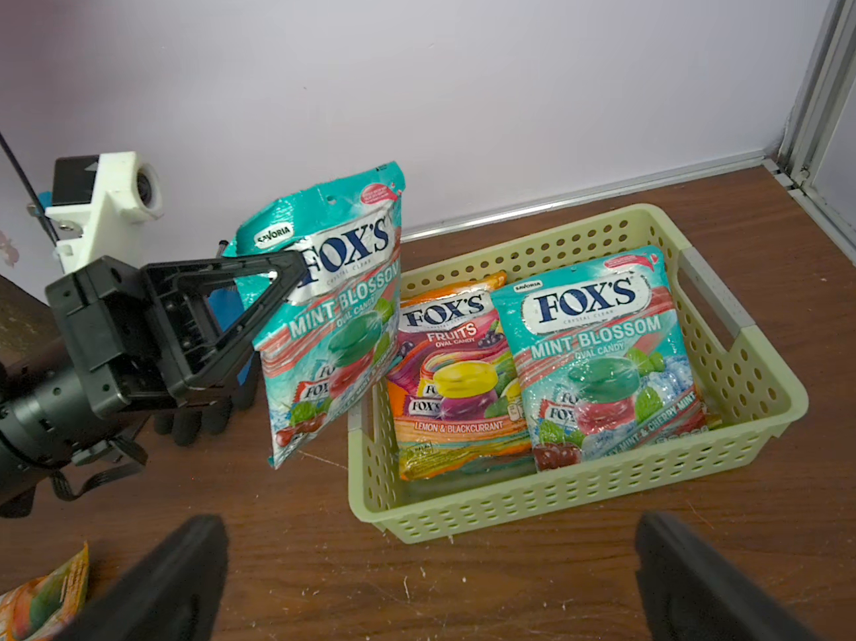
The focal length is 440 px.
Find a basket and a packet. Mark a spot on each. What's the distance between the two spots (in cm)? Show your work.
Basket: at (751, 389), depth ≈ 31.5 cm
Packet: at (587, 317), depth ≈ 35.9 cm
Gap across the image ≈ 10.8 cm
Depth gap = 35.9 − 31.5 = 4.4 cm
Straight-line distance = √(gap across the image² + depth gap²) = √(10.8² + 4.4²) = 11.7 cm
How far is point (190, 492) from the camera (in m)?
0.449
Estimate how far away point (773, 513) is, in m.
0.309
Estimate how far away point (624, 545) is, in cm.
31.8
